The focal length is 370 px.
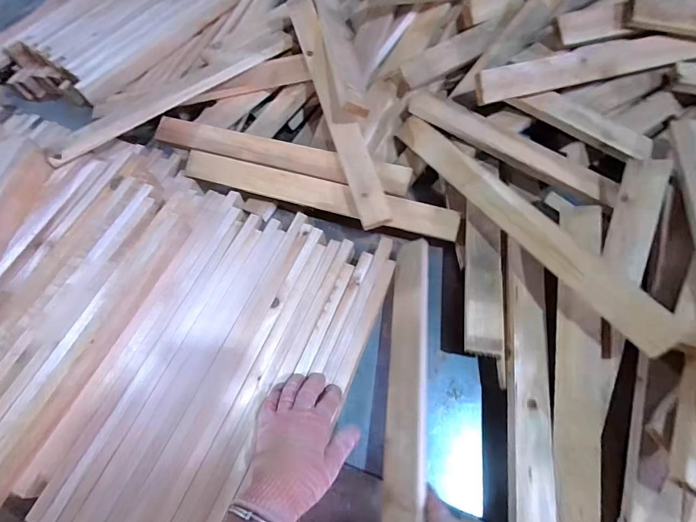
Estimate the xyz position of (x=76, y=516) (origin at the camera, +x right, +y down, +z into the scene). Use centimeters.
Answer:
(-33.6, 31.8, 46.5)

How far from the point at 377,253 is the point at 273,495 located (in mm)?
359

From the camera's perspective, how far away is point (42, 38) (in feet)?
2.76

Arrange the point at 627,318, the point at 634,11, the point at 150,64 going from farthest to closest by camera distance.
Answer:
the point at 150,64 → the point at 634,11 → the point at 627,318

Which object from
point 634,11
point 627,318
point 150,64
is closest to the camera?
point 627,318

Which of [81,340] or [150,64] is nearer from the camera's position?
[81,340]

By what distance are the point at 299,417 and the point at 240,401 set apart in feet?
0.37

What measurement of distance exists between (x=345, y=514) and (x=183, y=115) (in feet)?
3.91

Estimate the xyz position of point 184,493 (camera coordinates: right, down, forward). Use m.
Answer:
(-0.207, 0.295, 0.474)

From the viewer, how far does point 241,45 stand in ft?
2.52

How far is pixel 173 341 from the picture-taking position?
559 mm

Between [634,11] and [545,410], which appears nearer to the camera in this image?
[545,410]

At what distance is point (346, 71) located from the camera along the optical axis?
2.102 ft

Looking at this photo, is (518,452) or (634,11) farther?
(634,11)

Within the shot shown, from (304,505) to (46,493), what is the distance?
352mm

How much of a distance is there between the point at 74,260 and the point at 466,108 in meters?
0.70

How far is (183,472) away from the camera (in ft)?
1.59

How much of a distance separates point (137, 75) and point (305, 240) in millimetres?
584

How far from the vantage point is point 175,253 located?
0.62 m

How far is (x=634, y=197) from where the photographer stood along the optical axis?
52.1cm

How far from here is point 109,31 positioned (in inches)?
33.45

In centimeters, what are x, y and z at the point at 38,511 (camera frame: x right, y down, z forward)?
(-38.7, 31.4, 46.9)

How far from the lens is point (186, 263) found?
0.62 m
